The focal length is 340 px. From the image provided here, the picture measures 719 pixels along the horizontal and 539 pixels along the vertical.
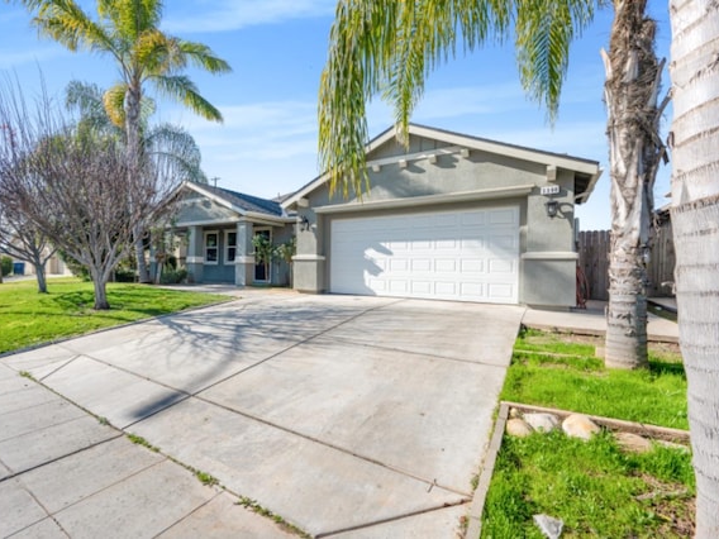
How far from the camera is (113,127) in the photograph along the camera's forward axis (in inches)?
666

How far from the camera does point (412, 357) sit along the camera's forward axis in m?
4.75

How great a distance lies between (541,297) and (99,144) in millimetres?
12307

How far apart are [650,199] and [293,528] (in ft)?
16.6

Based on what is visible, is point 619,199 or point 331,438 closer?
point 331,438

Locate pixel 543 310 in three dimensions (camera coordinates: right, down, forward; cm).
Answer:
(419, 94, 789)

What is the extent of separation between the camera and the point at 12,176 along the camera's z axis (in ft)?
25.0

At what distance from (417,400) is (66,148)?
984 centimetres

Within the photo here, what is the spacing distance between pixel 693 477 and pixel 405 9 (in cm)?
440

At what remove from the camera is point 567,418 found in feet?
10.2

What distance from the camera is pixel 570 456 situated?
8.43 ft

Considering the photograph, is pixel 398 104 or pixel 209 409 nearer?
pixel 209 409

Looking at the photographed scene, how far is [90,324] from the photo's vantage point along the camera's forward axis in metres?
7.01

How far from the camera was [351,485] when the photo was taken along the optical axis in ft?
7.76

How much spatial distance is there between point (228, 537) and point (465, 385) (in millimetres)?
2735

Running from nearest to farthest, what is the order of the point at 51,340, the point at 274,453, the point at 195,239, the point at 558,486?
the point at 558,486 < the point at 274,453 < the point at 51,340 < the point at 195,239

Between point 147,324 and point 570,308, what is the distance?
368 inches

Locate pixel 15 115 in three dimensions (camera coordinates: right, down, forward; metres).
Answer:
(-8.35, -3.73, 8.13)

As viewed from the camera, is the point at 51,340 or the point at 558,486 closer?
the point at 558,486

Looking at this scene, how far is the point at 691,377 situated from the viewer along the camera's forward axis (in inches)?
59.4

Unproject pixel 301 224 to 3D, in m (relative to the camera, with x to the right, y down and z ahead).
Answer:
(-1.95, -1.51, 11.44)

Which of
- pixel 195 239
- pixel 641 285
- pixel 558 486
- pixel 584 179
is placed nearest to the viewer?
pixel 558 486

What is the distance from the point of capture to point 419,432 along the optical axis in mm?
3003
